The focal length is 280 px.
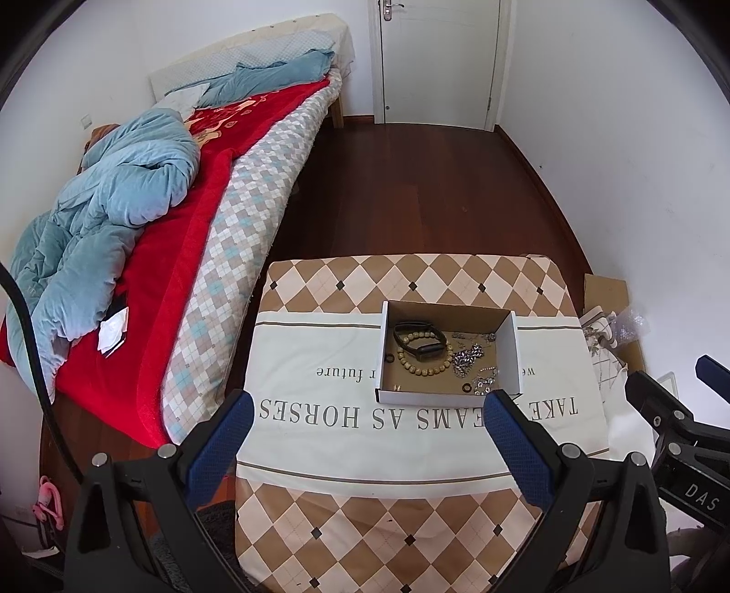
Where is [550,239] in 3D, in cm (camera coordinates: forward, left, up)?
(112.4, -88.9, 34.2)

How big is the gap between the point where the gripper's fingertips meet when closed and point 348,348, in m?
0.283

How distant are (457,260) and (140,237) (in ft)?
2.507

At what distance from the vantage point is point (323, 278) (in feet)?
1.567

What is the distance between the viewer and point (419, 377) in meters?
0.381

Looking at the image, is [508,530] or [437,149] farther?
[437,149]

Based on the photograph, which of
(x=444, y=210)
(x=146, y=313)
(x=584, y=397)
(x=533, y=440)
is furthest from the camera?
(x=444, y=210)

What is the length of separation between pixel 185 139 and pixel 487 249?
4.056ft

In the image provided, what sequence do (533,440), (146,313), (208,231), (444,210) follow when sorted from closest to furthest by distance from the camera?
(533,440), (146,313), (208,231), (444,210)

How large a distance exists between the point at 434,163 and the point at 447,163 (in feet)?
0.264

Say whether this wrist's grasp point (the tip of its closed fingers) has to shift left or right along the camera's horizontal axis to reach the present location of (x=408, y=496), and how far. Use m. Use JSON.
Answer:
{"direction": "right", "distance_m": 0.052}

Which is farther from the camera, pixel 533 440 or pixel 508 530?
pixel 508 530

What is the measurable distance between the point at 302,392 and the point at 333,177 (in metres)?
1.333

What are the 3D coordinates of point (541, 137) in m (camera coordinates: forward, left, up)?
(1.135, -0.990, 0.979)

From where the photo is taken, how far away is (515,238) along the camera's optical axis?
44.31 inches

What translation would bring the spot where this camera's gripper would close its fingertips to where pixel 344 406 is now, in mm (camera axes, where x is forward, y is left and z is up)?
(236, 31, -98)

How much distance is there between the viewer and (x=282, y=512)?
288 mm

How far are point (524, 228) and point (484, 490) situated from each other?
1.228 metres

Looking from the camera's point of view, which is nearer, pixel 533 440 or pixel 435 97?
pixel 533 440

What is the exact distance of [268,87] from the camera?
1.149 metres

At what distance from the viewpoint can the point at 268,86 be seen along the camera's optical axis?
1148mm

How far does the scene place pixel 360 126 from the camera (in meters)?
1.791

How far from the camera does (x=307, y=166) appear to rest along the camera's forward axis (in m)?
1.497

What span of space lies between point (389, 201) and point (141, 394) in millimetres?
1242

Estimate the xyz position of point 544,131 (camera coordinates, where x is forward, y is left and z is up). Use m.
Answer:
(1.088, -0.989, 0.991)

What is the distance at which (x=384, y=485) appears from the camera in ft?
1.008

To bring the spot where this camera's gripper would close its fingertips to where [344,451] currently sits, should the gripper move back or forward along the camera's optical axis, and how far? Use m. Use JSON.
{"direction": "forward", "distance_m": 0.203}
